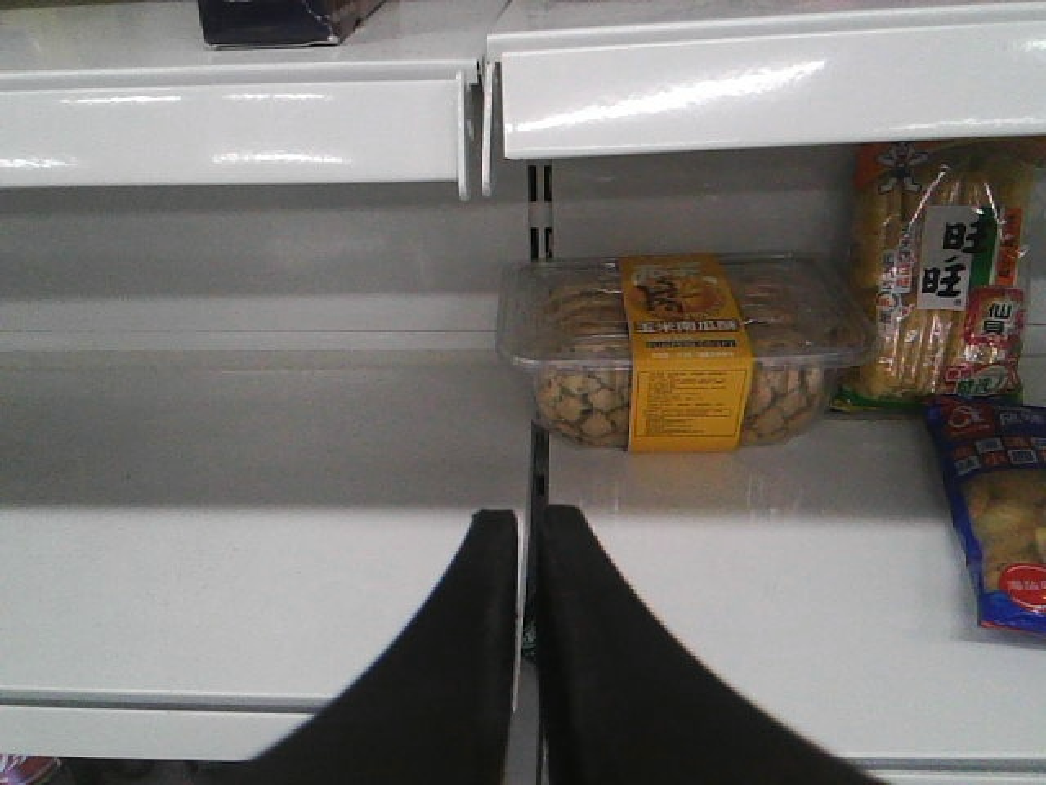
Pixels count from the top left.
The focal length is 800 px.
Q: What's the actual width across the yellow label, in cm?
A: 7.0cm.
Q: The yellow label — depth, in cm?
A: 49.0cm.
